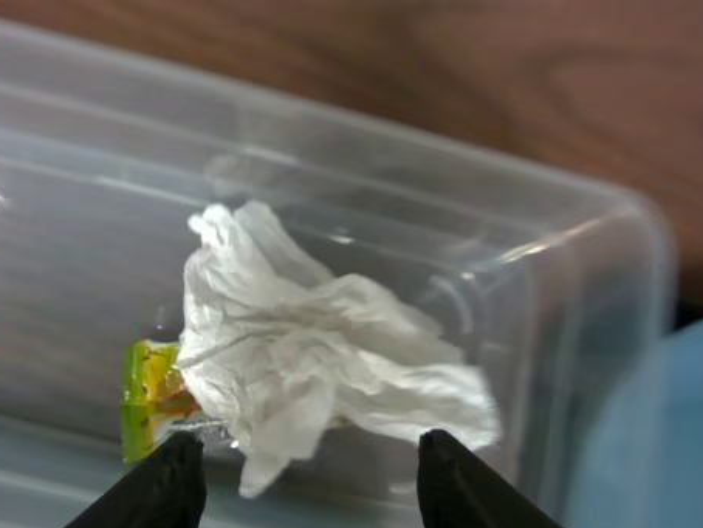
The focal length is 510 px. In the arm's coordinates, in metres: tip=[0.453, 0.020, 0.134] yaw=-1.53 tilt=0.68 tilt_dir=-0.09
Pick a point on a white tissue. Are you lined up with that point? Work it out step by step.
White tissue: at (310, 353)
Spot straight below the gripper: (276, 426)
Offset right in the image ≈ 0.013 m
Offset up in the image ≈ 0.025 m
Image right, in the arm's axes = (cos(yaw), sin(yaw)) = (cos(-1.53), sin(-1.53)) = (0.041, -0.999)
Image up, in the arm's axes = (-sin(yaw), cos(yaw)) = (0.999, 0.041)
Move = offset right × image right + offset up × image up = 0.013 × (0.041, -0.999) + 0.025 × (0.999, 0.041) = (0.026, -0.012) m
Target = tip + move = (0.453, 0.020) + (0.026, -0.012) = (0.479, 0.008) m
Distance to move = √(0.026² + (-0.012)²) = 0.029 m
Lined up (within 0.02 m)? 0.029 ≥ 0.02, so no
